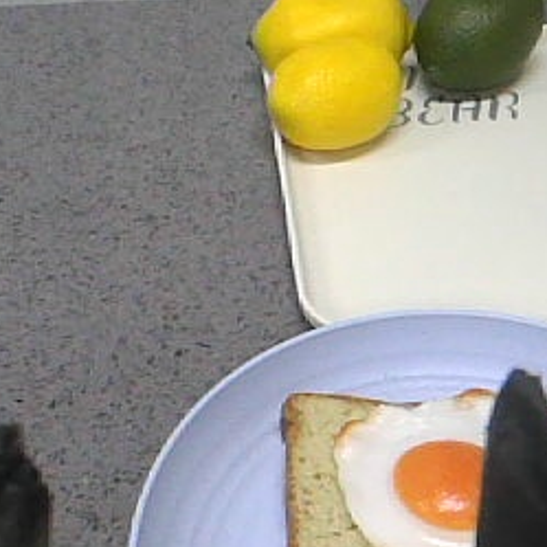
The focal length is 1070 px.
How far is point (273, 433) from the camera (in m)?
0.402
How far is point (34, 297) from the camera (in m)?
0.490
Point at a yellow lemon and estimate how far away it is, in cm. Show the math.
Location: (337, 88)
Endpoints: (269, 94), (400, 94)
Span in the image = 400 − 269 = 131 px
True span ≈ 6.8 cm
Distance = focal length × true span ÷ span in the image = 1070 × 6.8 ÷ 131 = 55.5 cm
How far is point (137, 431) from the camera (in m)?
0.426
